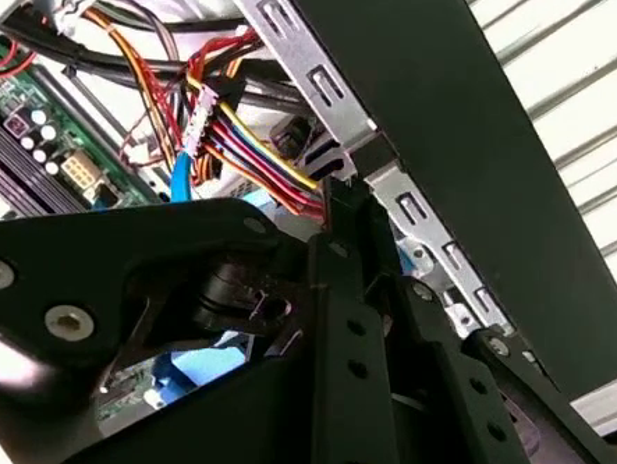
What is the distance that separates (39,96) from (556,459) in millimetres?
314

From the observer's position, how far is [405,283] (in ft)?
0.420

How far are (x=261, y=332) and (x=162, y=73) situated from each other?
7.31 inches

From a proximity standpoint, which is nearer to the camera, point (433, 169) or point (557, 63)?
point (433, 169)

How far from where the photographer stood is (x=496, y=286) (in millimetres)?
184

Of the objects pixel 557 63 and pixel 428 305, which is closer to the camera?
pixel 428 305

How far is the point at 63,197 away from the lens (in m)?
0.335

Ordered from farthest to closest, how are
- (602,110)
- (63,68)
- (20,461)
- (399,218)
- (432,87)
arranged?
1. (602,110)
2. (63,68)
3. (399,218)
4. (432,87)
5. (20,461)

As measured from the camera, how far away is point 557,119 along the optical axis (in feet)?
1.124

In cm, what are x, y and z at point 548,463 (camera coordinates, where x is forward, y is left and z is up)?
(10.2, -4.6, -4.4)

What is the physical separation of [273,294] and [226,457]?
49mm

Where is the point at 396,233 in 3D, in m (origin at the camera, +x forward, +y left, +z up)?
(0.191, -0.030, -0.001)

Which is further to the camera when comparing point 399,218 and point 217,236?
point 399,218

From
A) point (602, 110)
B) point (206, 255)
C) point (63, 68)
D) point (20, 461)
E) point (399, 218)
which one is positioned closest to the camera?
point (20, 461)

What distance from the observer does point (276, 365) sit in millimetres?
87

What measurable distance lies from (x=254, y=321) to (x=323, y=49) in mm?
80

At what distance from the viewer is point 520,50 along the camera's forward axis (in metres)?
0.322

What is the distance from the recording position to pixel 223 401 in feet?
0.248

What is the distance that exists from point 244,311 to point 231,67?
16.4 cm

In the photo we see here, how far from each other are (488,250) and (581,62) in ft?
0.681

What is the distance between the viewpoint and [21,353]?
64mm

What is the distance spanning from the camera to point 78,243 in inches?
3.31

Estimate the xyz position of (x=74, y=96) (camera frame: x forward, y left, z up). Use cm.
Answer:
(32.1, 13.5, 7.8)
